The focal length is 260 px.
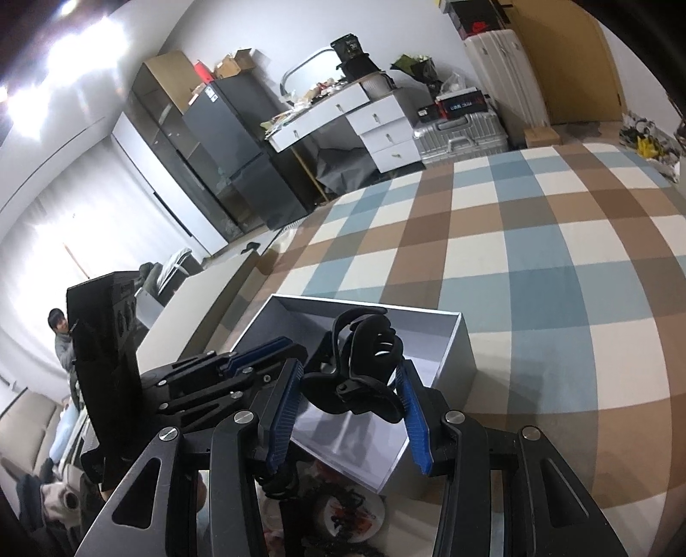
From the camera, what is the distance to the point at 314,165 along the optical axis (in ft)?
6.352

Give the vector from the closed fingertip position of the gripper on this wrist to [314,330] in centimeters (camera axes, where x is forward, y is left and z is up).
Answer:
(12.7, 3.7, 0.5)

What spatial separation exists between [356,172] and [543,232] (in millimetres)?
1721

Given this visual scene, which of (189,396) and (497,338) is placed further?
(497,338)

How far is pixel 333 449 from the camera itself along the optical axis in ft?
0.571

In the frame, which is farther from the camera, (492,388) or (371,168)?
(371,168)

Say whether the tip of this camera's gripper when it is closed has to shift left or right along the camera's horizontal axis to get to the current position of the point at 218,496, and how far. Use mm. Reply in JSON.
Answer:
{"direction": "left", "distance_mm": 32}

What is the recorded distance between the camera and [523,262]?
0.659 feet

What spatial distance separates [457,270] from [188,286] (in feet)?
2.114

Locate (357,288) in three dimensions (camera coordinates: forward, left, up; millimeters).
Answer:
(299, -8, 10)

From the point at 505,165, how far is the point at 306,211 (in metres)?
1.893

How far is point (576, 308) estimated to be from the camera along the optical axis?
0.145 meters

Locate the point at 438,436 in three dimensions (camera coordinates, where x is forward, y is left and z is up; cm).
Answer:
(6.9, -2.6, -4.2)

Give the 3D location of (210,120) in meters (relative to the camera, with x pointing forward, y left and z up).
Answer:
(1.495, 1.089, 1.373)

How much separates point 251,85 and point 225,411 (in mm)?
2441

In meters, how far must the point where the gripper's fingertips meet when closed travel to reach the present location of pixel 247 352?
0.092

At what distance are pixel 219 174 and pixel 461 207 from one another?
8.106 feet

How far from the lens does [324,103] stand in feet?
4.273

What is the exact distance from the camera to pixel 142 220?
2.385 metres

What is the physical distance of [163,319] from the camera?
546 millimetres

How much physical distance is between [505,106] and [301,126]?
1.270m

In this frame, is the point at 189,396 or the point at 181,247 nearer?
the point at 189,396

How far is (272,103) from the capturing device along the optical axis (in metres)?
1.748

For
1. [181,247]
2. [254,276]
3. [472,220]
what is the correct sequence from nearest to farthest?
[472,220] < [254,276] < [181,247]

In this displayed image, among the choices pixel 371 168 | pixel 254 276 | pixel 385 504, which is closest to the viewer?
pixel 385 504

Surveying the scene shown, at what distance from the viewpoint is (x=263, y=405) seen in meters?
0.084

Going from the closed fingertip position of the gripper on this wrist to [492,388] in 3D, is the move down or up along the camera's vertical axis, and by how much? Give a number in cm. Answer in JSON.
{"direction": "down", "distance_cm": 2.4}
